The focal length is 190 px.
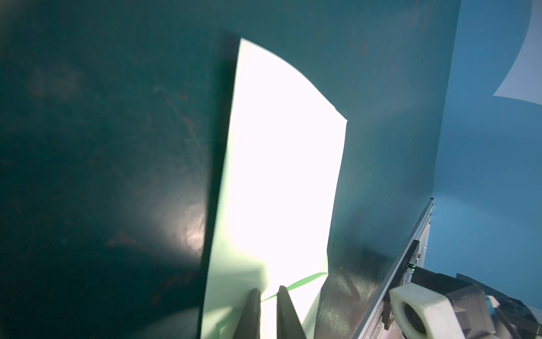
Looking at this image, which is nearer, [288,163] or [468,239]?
[288,163]

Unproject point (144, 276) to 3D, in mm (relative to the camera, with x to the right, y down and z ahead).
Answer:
(-40, 29, 60)

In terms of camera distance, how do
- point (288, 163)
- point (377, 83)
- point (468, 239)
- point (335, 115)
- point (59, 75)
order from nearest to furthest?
point (59, 75) < point (288, 163) < point (335, 115) < point (377, 83) < point (468, 239)

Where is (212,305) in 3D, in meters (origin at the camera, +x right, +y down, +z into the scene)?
(-0.023, 0.049, 0.079)

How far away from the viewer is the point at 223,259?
0.08 m

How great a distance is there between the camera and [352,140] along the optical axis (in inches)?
5.66

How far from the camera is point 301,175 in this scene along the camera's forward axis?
10.5cm

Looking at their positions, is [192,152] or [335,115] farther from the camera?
[335,115]

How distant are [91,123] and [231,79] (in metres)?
0.04

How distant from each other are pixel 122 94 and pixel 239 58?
0.04 meters

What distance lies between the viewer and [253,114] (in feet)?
0.25

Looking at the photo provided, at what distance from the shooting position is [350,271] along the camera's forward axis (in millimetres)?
184

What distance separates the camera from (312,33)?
0.316 ft

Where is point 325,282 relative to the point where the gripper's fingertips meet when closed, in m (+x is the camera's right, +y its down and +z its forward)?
(0.045, 0.025, 0.055)

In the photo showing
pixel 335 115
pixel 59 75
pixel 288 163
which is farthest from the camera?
pixel 335 115

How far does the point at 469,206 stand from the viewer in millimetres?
482

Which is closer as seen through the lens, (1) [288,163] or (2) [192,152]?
(2) [192,152]

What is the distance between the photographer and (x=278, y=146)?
0.09 m

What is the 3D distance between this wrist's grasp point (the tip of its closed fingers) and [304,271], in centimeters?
3.9

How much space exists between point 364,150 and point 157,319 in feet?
0.55

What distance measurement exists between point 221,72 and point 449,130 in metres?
0.60

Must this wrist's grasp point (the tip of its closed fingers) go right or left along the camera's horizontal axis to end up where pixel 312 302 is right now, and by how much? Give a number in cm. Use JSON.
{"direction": "right", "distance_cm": 3.2}

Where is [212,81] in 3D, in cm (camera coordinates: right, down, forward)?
(-1.9, -3.2, 6.6)

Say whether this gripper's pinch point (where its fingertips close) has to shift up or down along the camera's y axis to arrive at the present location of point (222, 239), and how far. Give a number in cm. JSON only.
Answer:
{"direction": "up", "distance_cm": 2.8}

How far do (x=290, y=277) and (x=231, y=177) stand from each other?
7.4 cm

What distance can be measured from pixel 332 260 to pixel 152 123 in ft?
0.49

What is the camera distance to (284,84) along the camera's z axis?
0.09 m
